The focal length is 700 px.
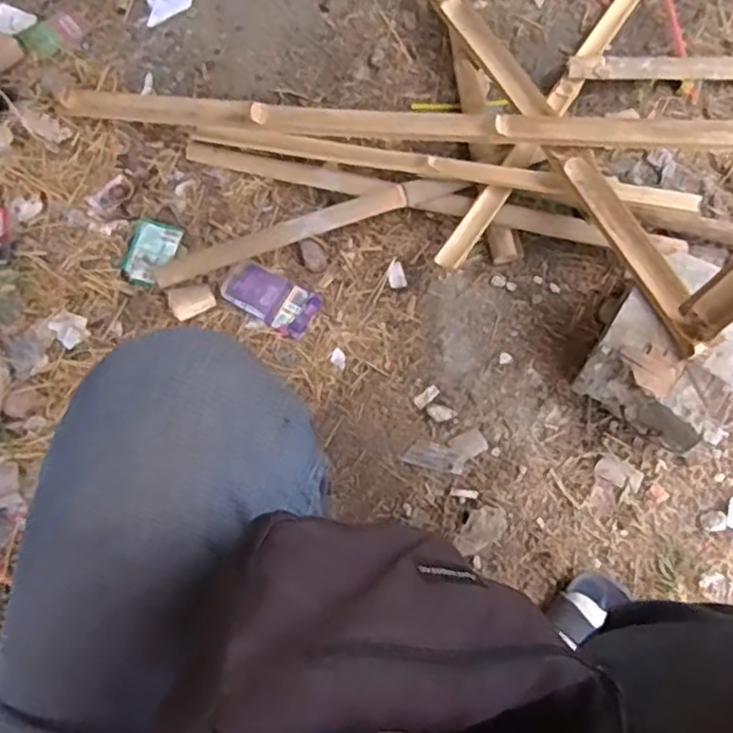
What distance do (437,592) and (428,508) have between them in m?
0.478

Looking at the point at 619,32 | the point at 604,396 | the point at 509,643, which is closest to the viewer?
the point at 509,643

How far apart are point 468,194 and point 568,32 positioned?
31.7 cm

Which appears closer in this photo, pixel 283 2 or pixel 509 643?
pixel 509 643

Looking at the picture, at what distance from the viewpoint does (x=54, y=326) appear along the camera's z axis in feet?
2.967

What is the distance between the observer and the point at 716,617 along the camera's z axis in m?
0.391

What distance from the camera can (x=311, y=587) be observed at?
1.090 feet

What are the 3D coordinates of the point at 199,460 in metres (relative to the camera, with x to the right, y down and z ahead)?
(-0.103, 0.058, 0.432)

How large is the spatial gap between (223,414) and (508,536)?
0.477 metres

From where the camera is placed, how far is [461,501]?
0.828 metres

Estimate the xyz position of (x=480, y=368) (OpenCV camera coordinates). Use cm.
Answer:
(14.4, 0.2, 87.5)

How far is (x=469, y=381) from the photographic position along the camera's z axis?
0.870 m

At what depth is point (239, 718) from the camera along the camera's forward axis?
0.255 meters

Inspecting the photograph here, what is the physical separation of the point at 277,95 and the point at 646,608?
845mm

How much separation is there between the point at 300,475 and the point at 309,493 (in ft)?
0.049

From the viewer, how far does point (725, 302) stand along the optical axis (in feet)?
2.269

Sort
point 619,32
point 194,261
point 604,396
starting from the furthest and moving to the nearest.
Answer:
point 619,32 > point 194,261 > point 604,396

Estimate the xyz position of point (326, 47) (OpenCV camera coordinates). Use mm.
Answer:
(-59, -466, 1025)

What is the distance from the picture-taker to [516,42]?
3.308 ft

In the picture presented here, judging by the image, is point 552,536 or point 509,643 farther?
point 552,536

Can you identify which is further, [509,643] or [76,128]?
[76,128]

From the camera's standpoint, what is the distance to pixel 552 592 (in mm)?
784

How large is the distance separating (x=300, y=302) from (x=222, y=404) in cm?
48.3
